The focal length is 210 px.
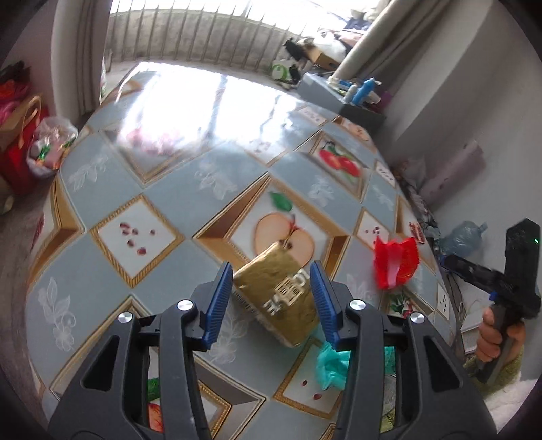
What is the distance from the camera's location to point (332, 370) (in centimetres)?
12.9

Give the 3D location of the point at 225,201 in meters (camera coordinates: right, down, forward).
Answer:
(-0.049, -0.015, 0.215)

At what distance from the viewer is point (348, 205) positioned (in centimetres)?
28.9

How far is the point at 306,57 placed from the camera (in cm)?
137.0

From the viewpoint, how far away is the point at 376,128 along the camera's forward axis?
1273mm

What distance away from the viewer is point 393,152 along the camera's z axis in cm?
133.0

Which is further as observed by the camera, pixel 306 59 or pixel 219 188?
pixel 306 59

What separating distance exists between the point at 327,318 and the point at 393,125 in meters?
1.625

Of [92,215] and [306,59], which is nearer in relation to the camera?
[92,215]

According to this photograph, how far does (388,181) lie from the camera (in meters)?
0.397

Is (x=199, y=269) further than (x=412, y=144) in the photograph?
No

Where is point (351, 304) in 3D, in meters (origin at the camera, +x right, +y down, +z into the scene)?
(0.032, 0.036, 0.074)

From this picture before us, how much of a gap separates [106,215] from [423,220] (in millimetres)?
1684

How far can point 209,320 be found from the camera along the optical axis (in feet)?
0.231

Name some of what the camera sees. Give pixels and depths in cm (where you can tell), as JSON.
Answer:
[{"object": "table", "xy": [162, 189], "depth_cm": 19.3}, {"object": "teal bag", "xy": [332, 365], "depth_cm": 13.1}, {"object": "water bottle", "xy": [464, 237]}, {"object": "gold packet", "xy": [280, 298], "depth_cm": 14.8}]

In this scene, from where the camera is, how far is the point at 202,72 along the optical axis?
0.399 m

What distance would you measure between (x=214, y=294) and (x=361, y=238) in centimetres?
22.9

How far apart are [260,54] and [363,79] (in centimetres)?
123.8
